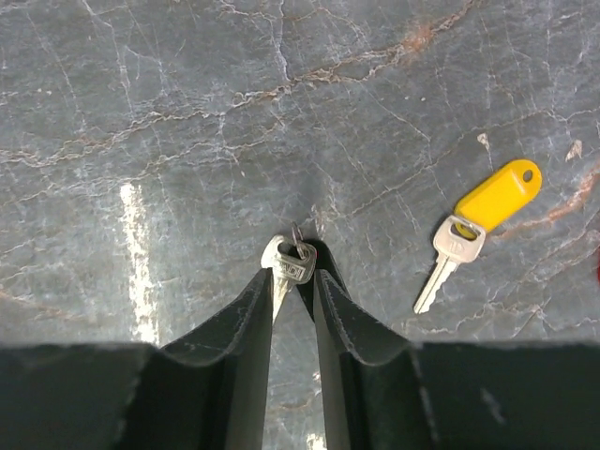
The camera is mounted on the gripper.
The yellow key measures 2 centimeters across.
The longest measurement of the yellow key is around 4 centimeters.
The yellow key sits 18 centimeters from the camera.
